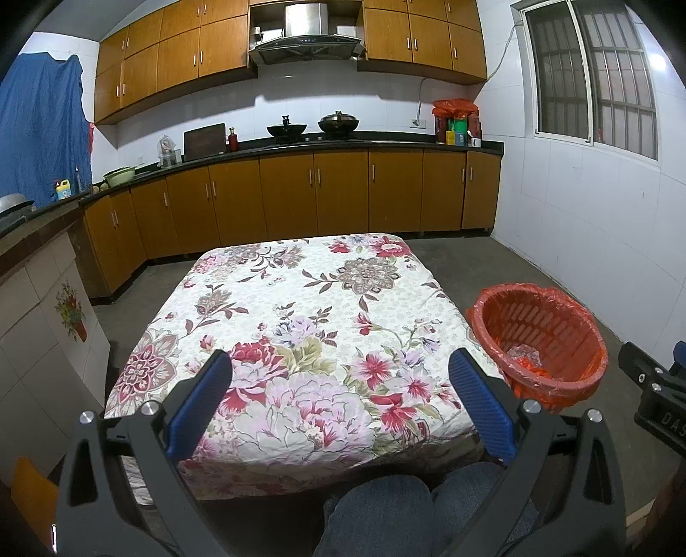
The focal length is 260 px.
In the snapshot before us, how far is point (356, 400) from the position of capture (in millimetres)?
273

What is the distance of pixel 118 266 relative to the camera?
1407 mm

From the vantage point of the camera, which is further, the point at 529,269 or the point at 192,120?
the point at 192,120

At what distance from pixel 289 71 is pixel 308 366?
2.42 metres

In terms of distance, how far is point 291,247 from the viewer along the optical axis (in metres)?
0.66

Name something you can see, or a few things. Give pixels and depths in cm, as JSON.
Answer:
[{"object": "floral tablecloth", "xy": [300, 326], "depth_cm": 39.5}, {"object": "basket", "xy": [540, 339], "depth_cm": 44.6}]

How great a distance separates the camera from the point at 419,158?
172.2 cm

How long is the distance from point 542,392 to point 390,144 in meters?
1.79

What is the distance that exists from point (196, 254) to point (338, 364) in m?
2.00

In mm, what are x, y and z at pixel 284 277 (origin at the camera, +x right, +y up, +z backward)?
(-118, 3, -533)

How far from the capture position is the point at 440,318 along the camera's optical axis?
1.275 ft

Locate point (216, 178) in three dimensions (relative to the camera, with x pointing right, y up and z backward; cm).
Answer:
(-88.6, 71.4, -162.1)

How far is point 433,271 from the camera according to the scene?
5.174 feet

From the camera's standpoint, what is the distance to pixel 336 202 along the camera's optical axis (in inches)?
71.88

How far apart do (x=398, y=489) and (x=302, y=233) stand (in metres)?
1.82

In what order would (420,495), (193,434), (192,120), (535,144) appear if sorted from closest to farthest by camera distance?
1. (193,434)
2. (420,495)
3. (535,144)
4. (192,120)

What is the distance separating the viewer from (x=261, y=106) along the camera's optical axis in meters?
1.86

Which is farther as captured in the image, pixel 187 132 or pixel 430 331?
pixel 187 132
